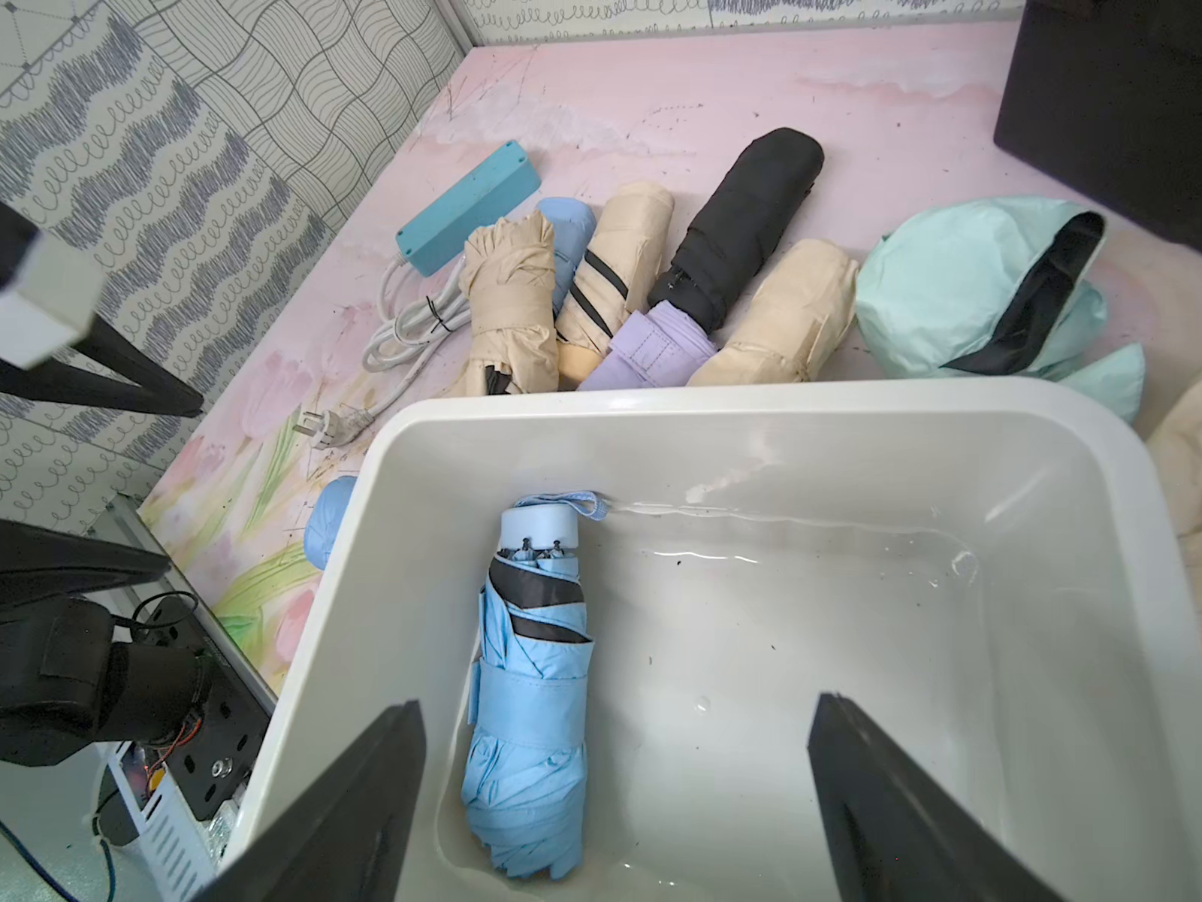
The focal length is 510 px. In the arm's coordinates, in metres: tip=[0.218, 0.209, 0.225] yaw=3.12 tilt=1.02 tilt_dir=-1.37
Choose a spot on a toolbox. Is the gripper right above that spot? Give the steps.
Toolbox: at (1164, 139)
Going straight down, the gripper lands at: (744, 742)
Gap right in the image ≈ 0.252 m
Gap up in the image ≈ 0.255 m
Image right, in the arm's axes = (cos(yaw), sin(yaw)) = (cos(3.12), sin(3.12)) = (-1.000, 0.022)
Image up, in the arm's axes = (-sin(yaw), cos(yaw)) = (-0.022, -1.000)
Move = gap right * image right + gap up * image up = 0.252 * (-1.000, 0.022) + 0.255 * (-0.022, -1.000) = (-0.258, -0.249) m
Goal = tip + move = (0.218, 0.209) + (-0.258, -0.249) = (-0.040, -0.040) m
Length of the move = sqrt((-0.258)^2 + (-0.249)^2) = 0.359 m
Lined up (within 0.02 m)? 0.359 >= 0.02, so no
